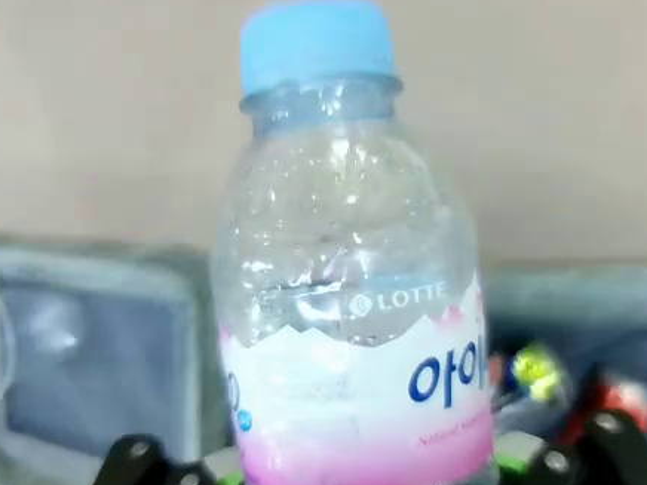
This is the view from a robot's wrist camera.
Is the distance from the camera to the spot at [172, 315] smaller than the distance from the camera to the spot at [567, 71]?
no
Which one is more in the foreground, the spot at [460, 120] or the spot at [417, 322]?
the spot at [417, 322]
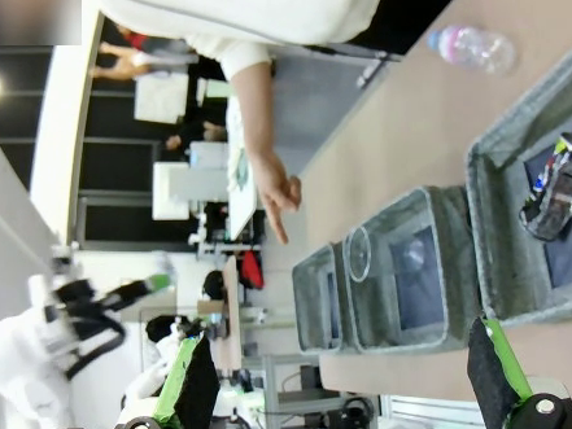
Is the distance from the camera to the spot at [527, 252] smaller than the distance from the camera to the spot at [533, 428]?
no
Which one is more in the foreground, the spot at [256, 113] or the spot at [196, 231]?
the spot at [256, 113]
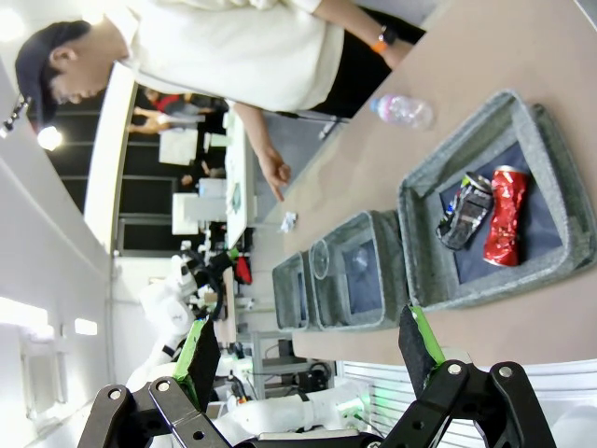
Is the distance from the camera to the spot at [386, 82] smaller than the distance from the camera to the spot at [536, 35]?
no
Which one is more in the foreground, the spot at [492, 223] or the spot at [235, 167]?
the spot at [492, 223]
